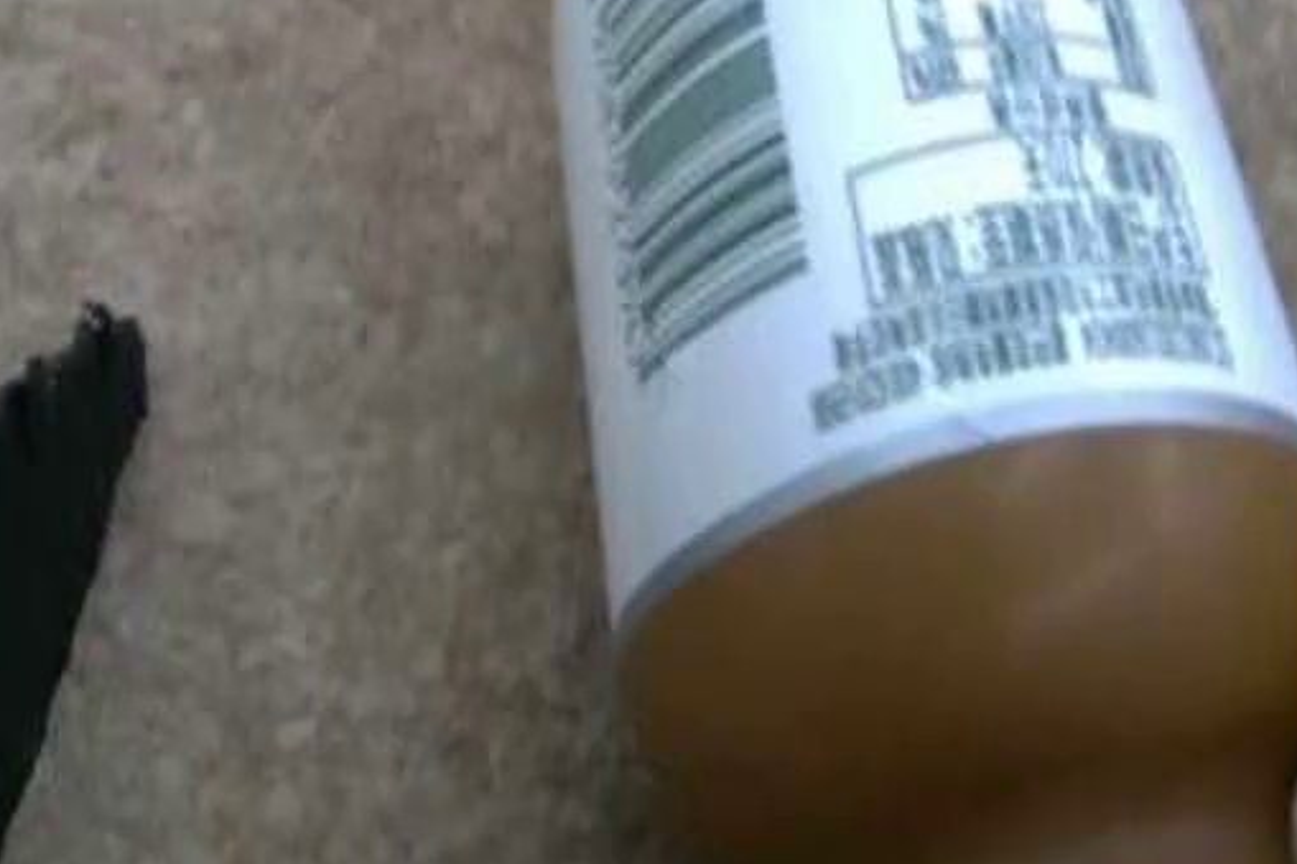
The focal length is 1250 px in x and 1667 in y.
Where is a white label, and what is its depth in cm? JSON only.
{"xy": [910, 202], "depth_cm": 8.0}
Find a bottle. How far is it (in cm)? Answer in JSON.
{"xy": [972, 533], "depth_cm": 7.5}
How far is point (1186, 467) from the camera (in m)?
0.076
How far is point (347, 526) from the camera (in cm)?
11.8
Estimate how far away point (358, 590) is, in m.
0.115
